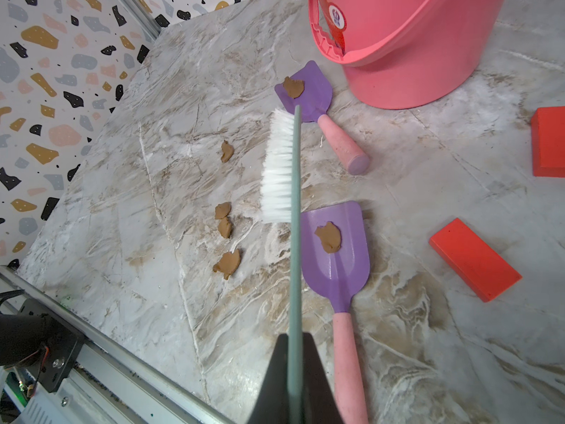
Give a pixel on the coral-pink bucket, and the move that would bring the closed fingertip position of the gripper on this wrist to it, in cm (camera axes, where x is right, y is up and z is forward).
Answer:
(412, 55), offset (11.4, 18.5, 11.7)

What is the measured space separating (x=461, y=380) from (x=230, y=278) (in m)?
0.24

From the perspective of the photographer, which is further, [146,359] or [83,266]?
[83,266]

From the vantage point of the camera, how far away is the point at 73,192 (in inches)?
22.08

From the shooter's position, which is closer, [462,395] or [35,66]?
[462,395]

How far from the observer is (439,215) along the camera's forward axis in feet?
0.73

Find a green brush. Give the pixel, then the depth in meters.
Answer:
[280, 165], 0.124 meters

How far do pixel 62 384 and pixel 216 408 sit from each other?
0.26 metres

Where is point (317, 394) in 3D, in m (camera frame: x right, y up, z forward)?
(0.010, -0.046, 0.065)

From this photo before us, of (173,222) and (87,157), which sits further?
(87,157)

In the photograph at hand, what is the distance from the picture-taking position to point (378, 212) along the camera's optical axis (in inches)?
9.77

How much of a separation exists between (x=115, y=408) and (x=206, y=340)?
13.9 cm

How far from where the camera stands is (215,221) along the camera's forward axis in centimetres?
34.3

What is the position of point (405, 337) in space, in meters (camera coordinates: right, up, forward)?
(0.105, -0.100, 0.198)

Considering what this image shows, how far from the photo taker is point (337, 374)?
0.19m

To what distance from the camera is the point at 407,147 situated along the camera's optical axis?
0.26 meters

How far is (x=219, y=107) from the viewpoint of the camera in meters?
0.45

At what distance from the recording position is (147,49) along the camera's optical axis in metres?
0.78

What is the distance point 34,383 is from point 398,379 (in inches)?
19.43

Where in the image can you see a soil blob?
(293, 86)
